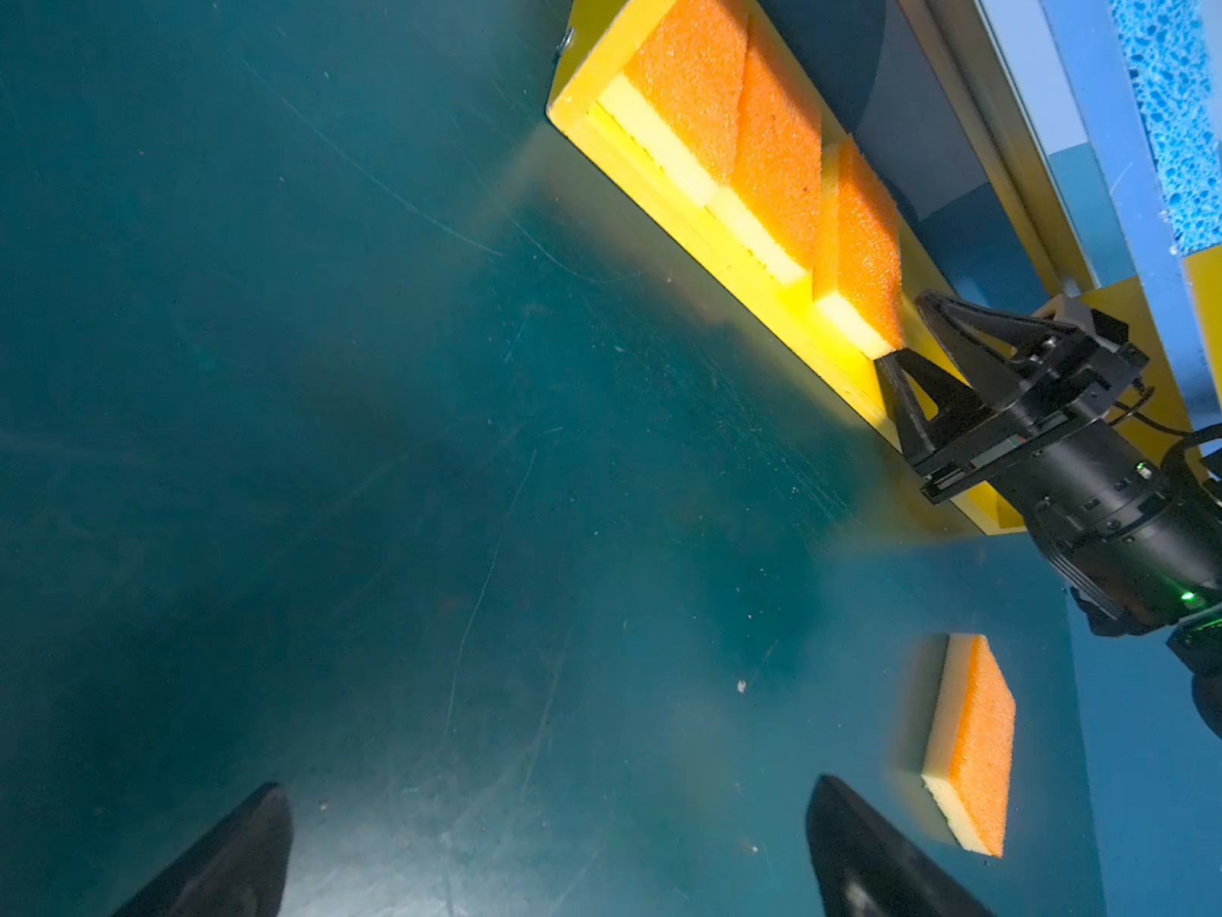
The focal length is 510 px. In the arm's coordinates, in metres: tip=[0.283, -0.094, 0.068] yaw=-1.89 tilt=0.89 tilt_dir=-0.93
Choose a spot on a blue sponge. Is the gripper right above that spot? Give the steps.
Blue sponge: at (1163, 40)
Where the gripper would land: (416, 737)
Offset right in the image ≈ 0.160 m
Offset up in the image ≈ 0.186 m
Image right, in the arm's axes = (cos(yaw), sin(yaw)) = (cos(-1.89), sin(-1.89)) = (-0.314, -0.949)
Image up, in the arm's axes = (-sin(yaw), cos(yaw)) = (0.949, -0.314)
Move = offset right * image right + offset up * image up = 0.160 * (-0.314, -0.949) + 0.186 * (0.949, -0.314) = (0.126, -0.210) m
New position = tip + move = (0.283, -0.094) + (0.126, -0.210) = (0.409, -0.304) m
Length of the move = sqrt(0.126^2 + (-0.210)^2) = 0.245 m
Lined up (within 0.02 m)? 0.245 >= 0.02, so no
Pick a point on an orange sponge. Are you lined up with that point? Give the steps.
Orange sponge: at (858, 265)
Where the gripper would land: (416, 737)
Offset right in the image ≈ 0.230 m
Offset up in the image ≈ 0.211 m
Image right, in the arm's axes = (cos(yaw), sin(yaw)) = (cos(-1.89), sin(-1.89)) = (-0.314, -0.949)
Image up, in the arm's axes = (-sin(yaw), cos(yaw)) = (0.949, -0.314)
Move = offset right * image right + offset up * image up = 0.230 * (-0.314, -0.949) + 0.211 * (0.949, -0.314) = (0.128, -0.285) m
New position = tip + move = (0.283, -0.094) + (0.128, -0.285) = (0.411, -0.379) m
Length of the move = sqrt(0.128^2 + (-0.285)^2) = 0.312 m
Lined up (within 0.02 m)? 0.312 >= 0.02, so no
